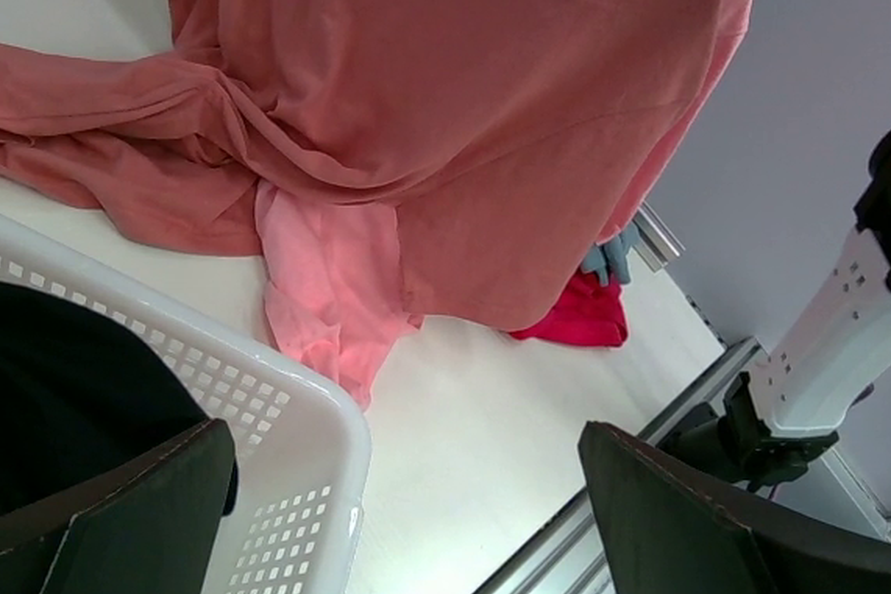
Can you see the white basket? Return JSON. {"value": true}
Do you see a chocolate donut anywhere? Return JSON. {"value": false}
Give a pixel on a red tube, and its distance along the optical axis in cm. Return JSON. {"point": null, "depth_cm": null}
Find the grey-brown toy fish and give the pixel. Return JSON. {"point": null}
